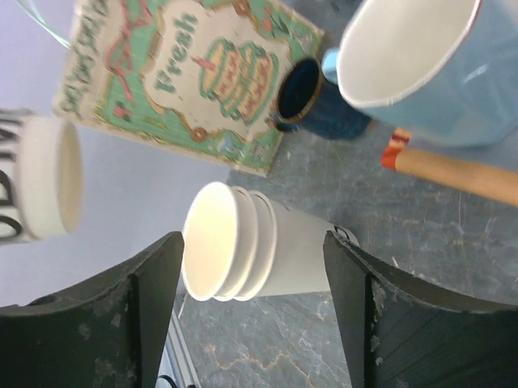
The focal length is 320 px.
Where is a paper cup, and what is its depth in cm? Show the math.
Position in the image: (248, 236)
Edges: (231, 298), (248, 194)
Size in the image = √((248 - 231)² + (298 - 194)²) = 105 px
True size ≈ 7.5 cm
Depth = focal length · true size / size in the image = 320 · 7.5 / 105 = 22.9 cm
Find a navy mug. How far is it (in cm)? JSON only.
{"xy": [312, 104], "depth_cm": 27.3}
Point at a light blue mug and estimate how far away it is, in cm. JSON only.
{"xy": [463, 66], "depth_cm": 14.5}
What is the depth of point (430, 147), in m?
0.25
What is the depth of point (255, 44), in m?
0.37
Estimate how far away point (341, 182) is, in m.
0.33
